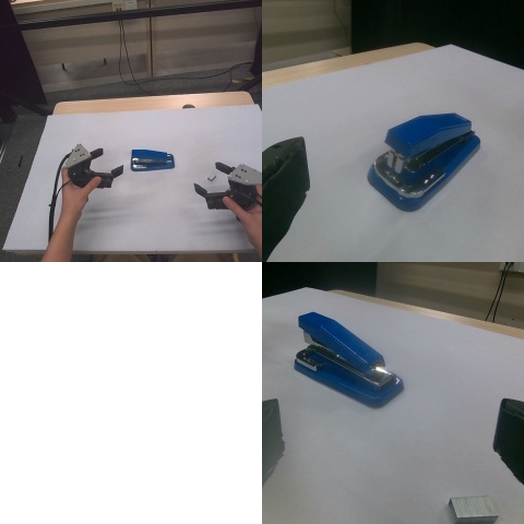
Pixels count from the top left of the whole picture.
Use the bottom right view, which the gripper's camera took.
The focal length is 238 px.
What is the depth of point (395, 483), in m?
0.162
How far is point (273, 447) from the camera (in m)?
0.081
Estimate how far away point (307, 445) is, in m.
0.190
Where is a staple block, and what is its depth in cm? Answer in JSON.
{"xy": [473, 509], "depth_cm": 13.9}
